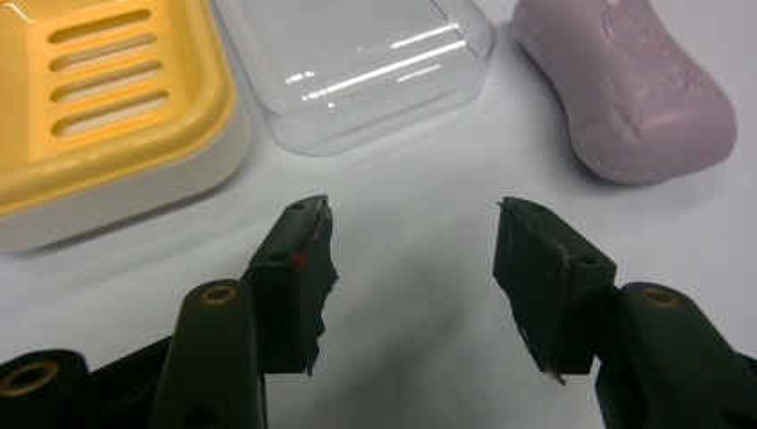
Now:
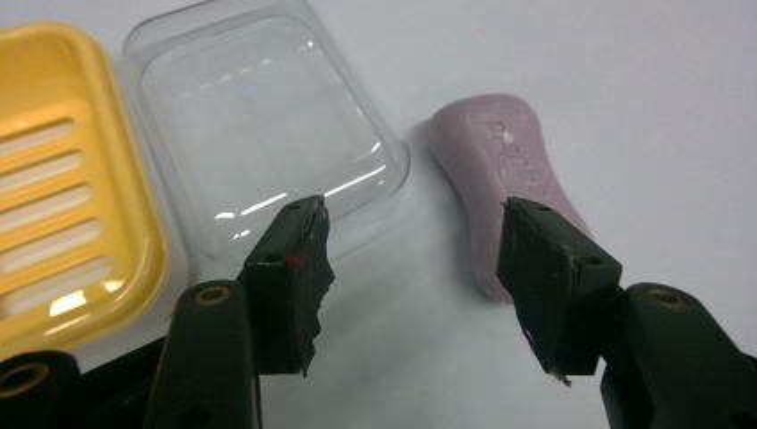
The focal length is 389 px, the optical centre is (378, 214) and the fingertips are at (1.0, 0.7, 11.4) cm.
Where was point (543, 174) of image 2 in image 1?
[658, 31]
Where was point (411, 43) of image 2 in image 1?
out of view
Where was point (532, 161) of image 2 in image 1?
[644, 20]
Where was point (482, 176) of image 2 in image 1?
[585, 36]
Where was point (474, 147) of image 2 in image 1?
[574, 8]
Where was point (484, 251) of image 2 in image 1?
[589, 115]
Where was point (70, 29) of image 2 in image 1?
out of view
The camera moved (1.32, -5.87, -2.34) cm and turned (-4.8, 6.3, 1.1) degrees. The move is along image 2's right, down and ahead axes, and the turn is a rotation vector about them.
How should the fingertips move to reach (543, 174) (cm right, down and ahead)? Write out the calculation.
In image 1: (658, 31)
Lens distortion: small
Without the rotation = (658, 31) rotated by (4.8, -6.3, -1.1) degrees = (604, -1)
Shift in y = -1 − 174 = -175 px
Pixels from centre = -1 − 214 = -215 px
Depth = (focal length × move down − pixels from centre × move ahead) / shift = (389 × (-5.87) − (-215) × (-2.34)) / (-175) = (-2283.43 − 503.1) / (-175) = -2786.53 / (-175) = 15.9 cm
Right of the camera = (x − centre x) × depth / focal length = (543 − 378) × 15.9 / 389 = 6.7 cm
Down from the camera = (y − centre y) × depth / focal length = (174 − 214) × 15.9 / 389 = -1.6 cm
Offset = (right, down, depth) − fingertips = (6.7, -1.6, 15.9) − (1.0, 0.7, 11.4) = (5.7, -2.3, 4.5) cm
Is that point where the fingertips would close? no
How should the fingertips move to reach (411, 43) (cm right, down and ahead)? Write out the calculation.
In image 1: out of view, so can't triangulate
Estimated depth ≈ 21.6 cm
Right of the camera = (x − centre x) × depth / focal length = (411 − 378) × 21.6 / 389 = 1.8 cm
Down from the camera = (y − centre y) × depth / focal length = (43 − 214) × 21.6 / 389 = -9.5 cm
Offset = (right, down, depth) − fingertips = (1.8, -9.5, 21.6) − (1.0, 0.7, 11.4) = (0.8, -10.2, 10.2) cm
Is that point where the fingertips would close? no
